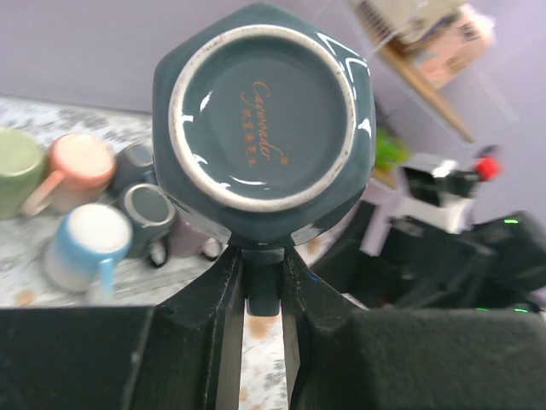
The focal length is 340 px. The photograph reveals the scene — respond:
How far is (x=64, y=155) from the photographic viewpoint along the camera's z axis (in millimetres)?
431

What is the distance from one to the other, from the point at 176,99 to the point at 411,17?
518 mm

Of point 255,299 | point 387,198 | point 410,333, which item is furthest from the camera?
point 387,198

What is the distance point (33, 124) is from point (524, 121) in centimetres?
89.3

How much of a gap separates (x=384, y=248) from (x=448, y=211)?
0.226ft

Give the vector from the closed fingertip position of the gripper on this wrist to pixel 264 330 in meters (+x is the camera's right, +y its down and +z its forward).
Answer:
(-0.003, 0.206, 0.461)

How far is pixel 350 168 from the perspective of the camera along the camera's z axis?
0.09 metres

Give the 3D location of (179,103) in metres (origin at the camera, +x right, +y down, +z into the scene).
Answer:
(-0.022, -0.026, 0.084)

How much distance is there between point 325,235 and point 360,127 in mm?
835

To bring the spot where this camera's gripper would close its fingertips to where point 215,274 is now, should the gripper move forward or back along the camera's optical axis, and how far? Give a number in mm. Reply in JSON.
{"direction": "back", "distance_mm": 48}

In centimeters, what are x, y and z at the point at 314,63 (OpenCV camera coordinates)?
(1.2, -3.6, 8.2)

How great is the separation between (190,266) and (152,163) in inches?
7.36

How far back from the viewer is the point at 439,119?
0.54m

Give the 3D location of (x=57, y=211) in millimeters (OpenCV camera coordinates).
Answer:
(-301, 5, 478)

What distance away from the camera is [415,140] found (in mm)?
803

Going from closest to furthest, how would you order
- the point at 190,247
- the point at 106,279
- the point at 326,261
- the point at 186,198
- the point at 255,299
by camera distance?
the point at 186,198, the point at 255,299, the point at 326,261, the point at 106,279, the point at 190,247

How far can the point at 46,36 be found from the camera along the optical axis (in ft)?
1.59

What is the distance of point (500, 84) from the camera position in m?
0.68

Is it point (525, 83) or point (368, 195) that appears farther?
point (368, 195)

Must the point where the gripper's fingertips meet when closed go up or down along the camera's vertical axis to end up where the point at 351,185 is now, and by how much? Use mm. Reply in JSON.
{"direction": "up", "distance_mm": 24}

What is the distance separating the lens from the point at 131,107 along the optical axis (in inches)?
26.72

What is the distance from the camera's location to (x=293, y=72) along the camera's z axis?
84 millimetres

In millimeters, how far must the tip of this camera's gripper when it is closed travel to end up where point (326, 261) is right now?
183

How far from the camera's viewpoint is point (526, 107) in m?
0.65

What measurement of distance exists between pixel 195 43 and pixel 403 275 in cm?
29.0

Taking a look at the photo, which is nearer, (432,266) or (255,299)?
(255,299)

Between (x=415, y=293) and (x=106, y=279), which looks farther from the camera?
(x=106, y=279)
